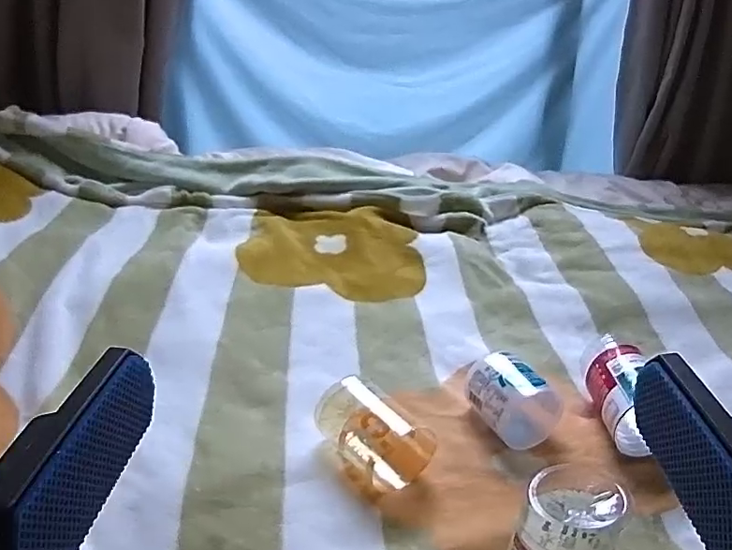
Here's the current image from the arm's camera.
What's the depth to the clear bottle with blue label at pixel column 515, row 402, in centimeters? 42.6
